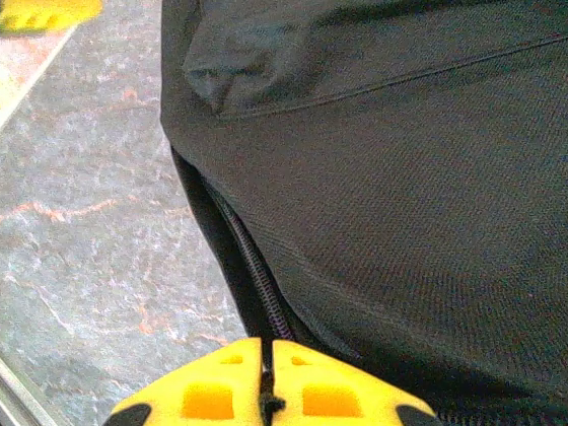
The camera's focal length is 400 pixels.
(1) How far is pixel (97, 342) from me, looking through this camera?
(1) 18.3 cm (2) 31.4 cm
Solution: (2)
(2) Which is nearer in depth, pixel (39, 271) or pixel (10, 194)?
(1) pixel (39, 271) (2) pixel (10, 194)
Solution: (1)
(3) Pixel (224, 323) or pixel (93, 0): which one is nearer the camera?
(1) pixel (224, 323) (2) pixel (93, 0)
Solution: (2)
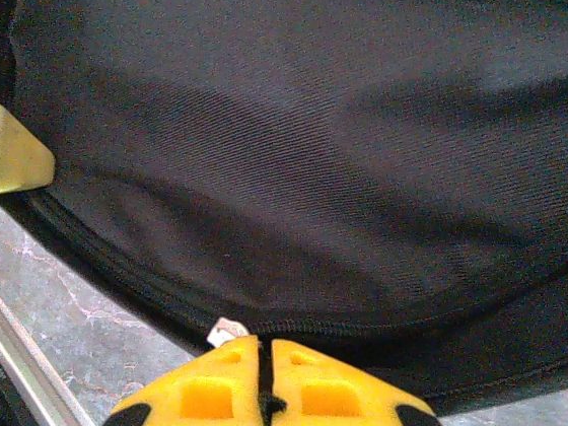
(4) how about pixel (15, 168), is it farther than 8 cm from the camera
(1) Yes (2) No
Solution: (1)
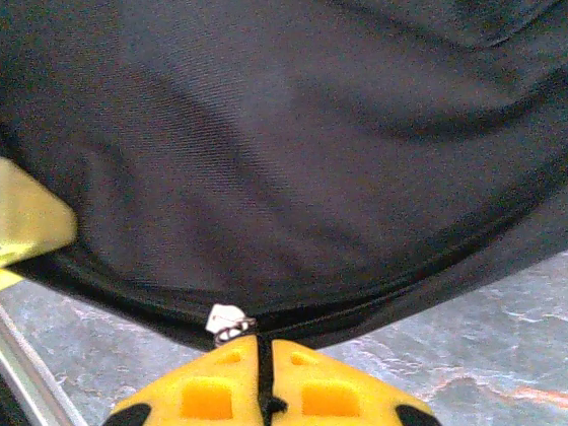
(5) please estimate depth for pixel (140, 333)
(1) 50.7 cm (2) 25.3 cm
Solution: (2)
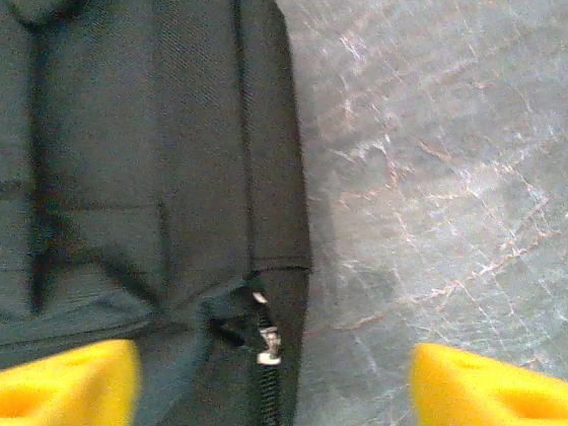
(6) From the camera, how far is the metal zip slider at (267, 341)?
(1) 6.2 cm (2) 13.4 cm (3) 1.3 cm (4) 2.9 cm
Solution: (2)
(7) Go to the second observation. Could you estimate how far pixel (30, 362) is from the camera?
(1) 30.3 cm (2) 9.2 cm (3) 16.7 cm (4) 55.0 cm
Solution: (1)
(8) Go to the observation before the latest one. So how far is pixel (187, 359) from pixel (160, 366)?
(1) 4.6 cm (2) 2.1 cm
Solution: (2)
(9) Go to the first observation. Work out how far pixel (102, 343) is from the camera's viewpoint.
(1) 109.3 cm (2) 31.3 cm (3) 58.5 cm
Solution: (2)
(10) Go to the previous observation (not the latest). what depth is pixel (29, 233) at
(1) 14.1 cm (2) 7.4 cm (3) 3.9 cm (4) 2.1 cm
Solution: (1)
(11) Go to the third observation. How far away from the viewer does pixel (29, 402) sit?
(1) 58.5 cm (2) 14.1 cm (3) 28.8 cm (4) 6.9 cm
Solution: (3)
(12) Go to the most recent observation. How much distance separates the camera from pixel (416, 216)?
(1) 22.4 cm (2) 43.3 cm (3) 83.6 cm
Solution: (1)
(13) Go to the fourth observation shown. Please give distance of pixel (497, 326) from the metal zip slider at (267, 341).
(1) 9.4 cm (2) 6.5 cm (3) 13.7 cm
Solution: (3)
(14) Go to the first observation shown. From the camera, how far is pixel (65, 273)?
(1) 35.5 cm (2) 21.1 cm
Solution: (1)
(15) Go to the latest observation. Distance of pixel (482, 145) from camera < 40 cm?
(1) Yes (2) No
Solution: (1)
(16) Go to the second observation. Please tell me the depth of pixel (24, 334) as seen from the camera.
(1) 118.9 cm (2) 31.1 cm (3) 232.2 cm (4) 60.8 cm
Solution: (2)
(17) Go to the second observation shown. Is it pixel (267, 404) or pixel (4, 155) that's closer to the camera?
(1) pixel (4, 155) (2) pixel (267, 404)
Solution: (2)
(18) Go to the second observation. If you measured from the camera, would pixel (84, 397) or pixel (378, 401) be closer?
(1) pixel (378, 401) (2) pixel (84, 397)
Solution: (1)
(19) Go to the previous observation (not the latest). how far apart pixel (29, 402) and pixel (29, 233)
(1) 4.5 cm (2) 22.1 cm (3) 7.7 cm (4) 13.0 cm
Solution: (2)
